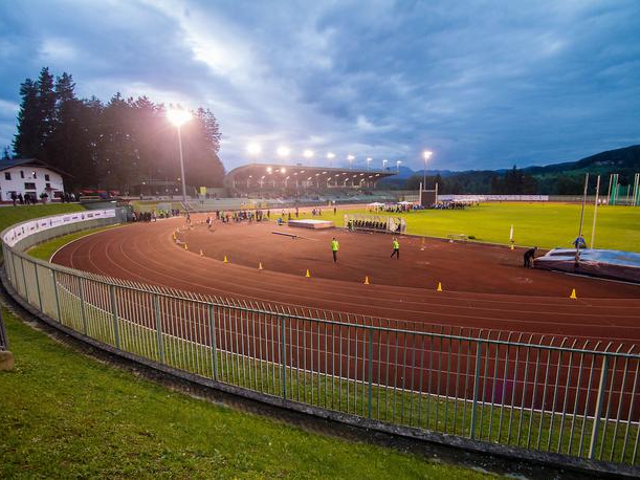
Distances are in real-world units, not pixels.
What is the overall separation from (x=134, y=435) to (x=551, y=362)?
33.3 feet

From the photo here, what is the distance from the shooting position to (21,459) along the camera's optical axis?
3.91 m

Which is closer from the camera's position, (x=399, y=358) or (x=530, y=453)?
(x=530, y=453)

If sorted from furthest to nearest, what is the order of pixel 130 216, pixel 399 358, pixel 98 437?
pixel 130 216 > pixel 399 358 > pixel 98 437

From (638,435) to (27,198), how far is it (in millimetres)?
54930

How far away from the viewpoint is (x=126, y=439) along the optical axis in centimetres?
457

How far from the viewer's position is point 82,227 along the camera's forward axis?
1483 inches

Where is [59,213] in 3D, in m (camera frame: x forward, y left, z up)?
(40.04, 28.85, 2.95)

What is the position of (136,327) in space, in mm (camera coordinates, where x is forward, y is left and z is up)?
(8549, 4360, -2087)

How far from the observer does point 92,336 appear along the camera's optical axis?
29.8 feet

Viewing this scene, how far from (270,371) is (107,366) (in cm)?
351

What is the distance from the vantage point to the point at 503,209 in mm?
65993

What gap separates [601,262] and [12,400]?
2240 cm

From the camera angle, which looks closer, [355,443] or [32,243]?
[355,443]

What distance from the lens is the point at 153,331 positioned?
29.6 ft

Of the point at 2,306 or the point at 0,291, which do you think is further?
the point at 0,291

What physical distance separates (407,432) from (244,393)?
10.0 feet

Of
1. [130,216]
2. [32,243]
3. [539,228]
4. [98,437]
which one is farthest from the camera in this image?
[130,216]

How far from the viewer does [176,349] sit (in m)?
8.58

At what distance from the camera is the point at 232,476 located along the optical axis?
4203 millimetres

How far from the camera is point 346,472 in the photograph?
15.0 ft

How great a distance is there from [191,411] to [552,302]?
14187 mm

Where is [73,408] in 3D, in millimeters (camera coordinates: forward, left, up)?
(5194, 3537, -2422)
